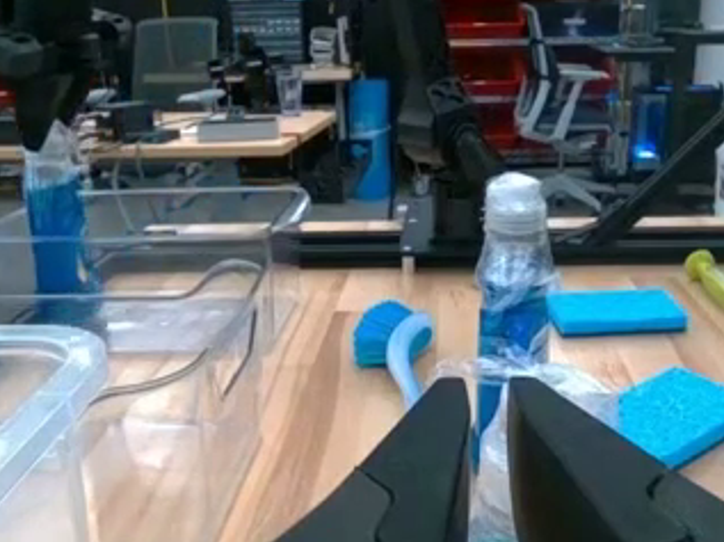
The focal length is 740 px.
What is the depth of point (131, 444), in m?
0.45
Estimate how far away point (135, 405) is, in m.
0.49
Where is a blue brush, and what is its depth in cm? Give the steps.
Position in the image: (396, 330)
Edge pixels: (354, 344), (417, 357)
Apparent size = √((417 - 354)² + (357 - 344)²) = 64 px
Actual size ≈ 5.0 cm
Depth = focal length · actual size / apparent size = 740 · 5.0 / 64 = 57.8 cm
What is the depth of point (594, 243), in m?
0.77
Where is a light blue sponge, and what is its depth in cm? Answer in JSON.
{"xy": [684, 410], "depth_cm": 45.6}
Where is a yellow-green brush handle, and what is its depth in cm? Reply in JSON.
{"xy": [704, 273], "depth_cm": 68.5}
